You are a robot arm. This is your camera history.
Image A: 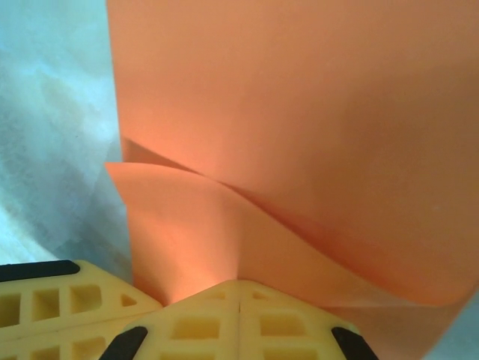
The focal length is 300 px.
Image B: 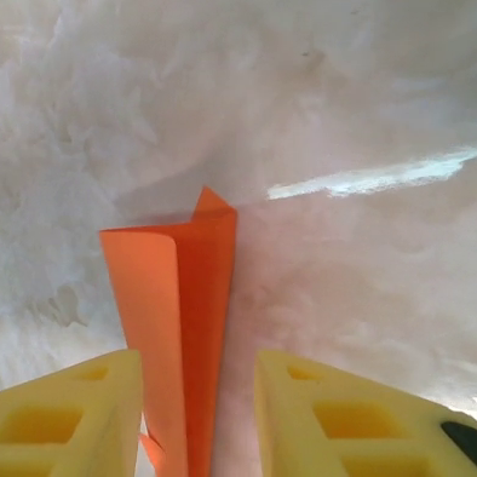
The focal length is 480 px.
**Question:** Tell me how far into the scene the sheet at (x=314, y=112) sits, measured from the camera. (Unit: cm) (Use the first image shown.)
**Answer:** Looking through the camera, the sheet at (x=314, y=112) is about 6.1 cm away.

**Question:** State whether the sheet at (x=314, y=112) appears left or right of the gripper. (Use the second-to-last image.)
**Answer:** To bring the tool in line with the sheet at (x=314, y=112), nudge it right.

